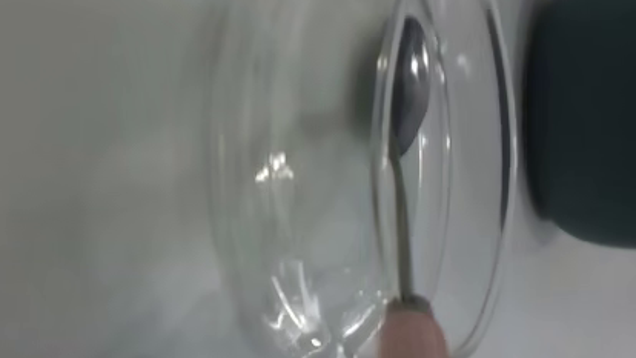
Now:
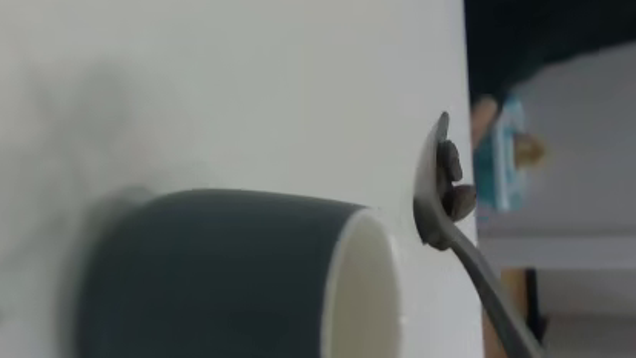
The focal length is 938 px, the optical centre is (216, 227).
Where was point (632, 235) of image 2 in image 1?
out of view
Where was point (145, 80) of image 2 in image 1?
out of view
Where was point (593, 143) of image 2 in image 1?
out of view
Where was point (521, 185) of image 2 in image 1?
out of view
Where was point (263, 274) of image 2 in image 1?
out of view
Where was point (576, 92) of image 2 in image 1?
out of view
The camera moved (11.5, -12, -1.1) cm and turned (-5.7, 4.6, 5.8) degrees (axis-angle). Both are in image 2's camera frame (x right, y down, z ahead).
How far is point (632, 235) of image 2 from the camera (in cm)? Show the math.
Match in image 1: out of view, so can't triangulate
Depth by eye ≈ 140.1 cm
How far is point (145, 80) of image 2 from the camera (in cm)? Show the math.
Match in image 1: out of view, so can't triangulate
Depth by eye ≈ 35.9 cm
